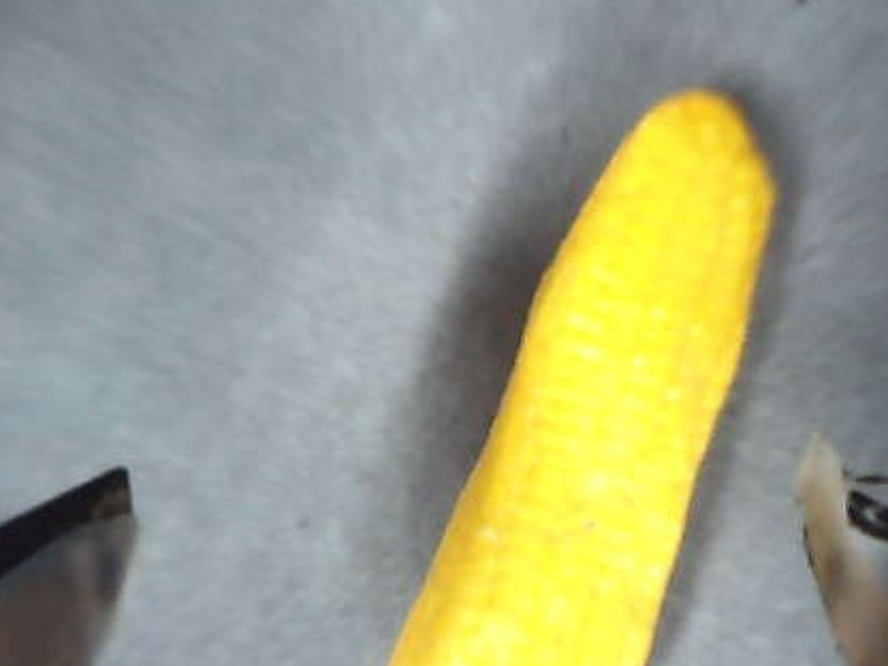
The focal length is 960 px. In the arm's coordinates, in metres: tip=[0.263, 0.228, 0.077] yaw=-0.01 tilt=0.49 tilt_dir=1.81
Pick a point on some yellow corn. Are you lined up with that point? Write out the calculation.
Yellow corn: at (528, 635)
Spot straight below the gripper: (501, 479)
Error right in the image: about 0.005 m
Error up in the image: about -0.025 m
Image right, in the arm's axes = (cos(yaw), sin(yaw)) = (cos(-0.01), sin(-0.01)) = (1.000, -0.010)
Image up, in the arm's axes = (-sin(yaw), cos(yaw)) = (0.010, 1.000)
Move = error right * image right + error up * image up = 0.005 * (1.000, -0.010) + (-0.025) * (0.010, 1.000) = (0.005, -0.025) m
Goal = tip + move = (0.263, 0.228) + (0.005, -0.025) = (0.268, 0.203) m
Length of the move = sqrt(0.005^2 + (-0.025)^2) = 0.025 m
Lined up (within 0.02 m)? 0.025 >= 0.02, so no
